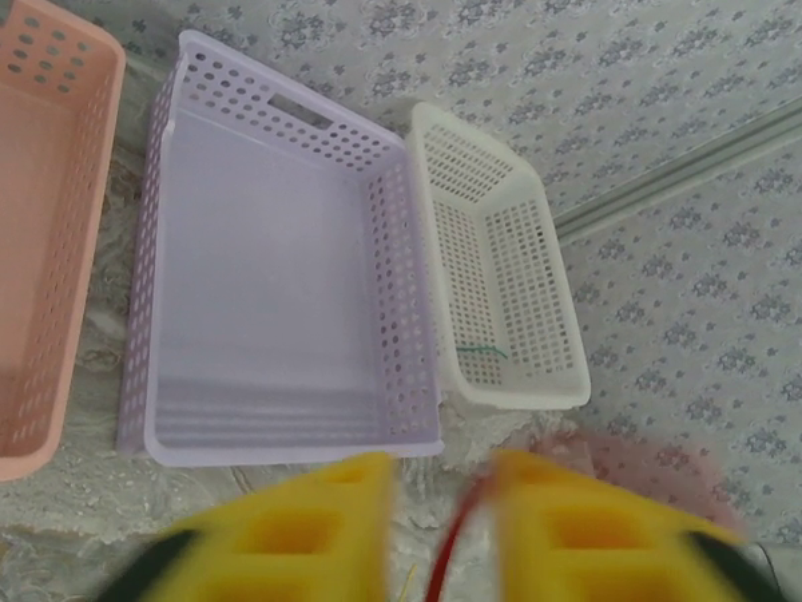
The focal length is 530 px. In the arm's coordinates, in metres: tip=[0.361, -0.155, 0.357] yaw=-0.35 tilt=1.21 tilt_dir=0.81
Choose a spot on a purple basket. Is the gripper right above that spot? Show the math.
Purple basket: at (268, 268)
Going straight down, the gripper lands at: (7, 577)
Error right in the image: about 0.106 m
Error up in the image: about 0.259 m
Image right, in the arm's axes = (cos(yaw), sin(yaw)) = (cos(-0.35), sin(-0.35)) = (0.939, -0.343)
Image up, in the arm's axes = (-sin(yaw), cos(yaw)) = (0.343, 0.939)
Move = error right * image right + error up * image up = 0.106 * (0.939, -0.343) + 0.259 * (0.343, 0.939) = (0.188, 0.207) m
Target = tip + move = (0.361, -0.155) + (0.188, 0.207) = (0.549, 0.052) m
Distance to move = sqrt(0.188^2 + 0.207^2) = 0.280 m
Lined up (within 0.02 m)? 0.280 >= 0.02, so no
